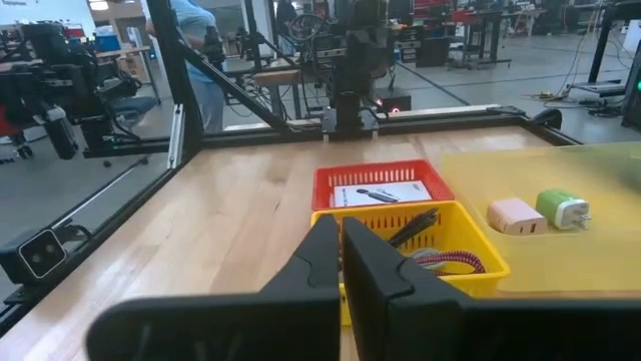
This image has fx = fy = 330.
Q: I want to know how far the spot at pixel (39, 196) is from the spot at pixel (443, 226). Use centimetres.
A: 306.9 centimetres
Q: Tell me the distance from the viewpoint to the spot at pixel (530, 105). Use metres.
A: 3.272 metres
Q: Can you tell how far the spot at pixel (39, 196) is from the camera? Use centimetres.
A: 243.6 centimetres
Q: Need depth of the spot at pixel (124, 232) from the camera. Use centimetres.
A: 45.9 centimetres
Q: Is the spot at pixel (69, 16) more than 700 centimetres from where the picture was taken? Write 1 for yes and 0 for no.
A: 0
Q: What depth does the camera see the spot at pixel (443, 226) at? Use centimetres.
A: 34.6 centimetres
